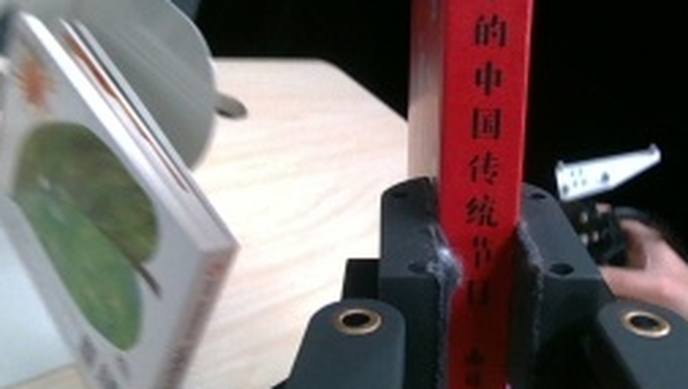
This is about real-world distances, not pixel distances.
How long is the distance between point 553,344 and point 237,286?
0.341 m

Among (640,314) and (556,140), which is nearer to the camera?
(640,314)

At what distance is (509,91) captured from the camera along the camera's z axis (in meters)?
0.078

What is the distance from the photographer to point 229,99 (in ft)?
2.008

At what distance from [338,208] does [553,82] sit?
40.40 inches

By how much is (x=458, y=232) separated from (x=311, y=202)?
437mm

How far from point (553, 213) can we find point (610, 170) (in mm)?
411

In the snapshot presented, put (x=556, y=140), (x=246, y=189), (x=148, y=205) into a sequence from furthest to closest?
(x=556, y=140) > (x=246, y=189) > (x=148, y=205)

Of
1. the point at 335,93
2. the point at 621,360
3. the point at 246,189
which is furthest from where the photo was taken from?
the point at 335,93

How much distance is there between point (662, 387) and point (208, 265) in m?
0.190

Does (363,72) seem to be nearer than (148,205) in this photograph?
No

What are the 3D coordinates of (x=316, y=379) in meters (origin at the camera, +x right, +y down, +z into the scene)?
(-0.003, 0.019, 0.062)

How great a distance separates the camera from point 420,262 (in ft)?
0.262

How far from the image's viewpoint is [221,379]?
33.6cm

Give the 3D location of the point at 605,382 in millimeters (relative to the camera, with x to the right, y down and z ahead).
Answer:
(30, 22, 65)

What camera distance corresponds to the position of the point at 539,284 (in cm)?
7.5

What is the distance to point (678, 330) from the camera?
0.066m

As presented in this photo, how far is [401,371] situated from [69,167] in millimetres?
264

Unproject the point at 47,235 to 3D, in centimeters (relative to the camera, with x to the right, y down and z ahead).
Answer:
(-15.0, 2.1, 31.7)

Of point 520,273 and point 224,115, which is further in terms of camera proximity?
point 224,115

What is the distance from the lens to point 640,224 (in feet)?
1.521

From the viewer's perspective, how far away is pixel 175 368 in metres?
0.258

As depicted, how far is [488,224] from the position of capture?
0.084 meters
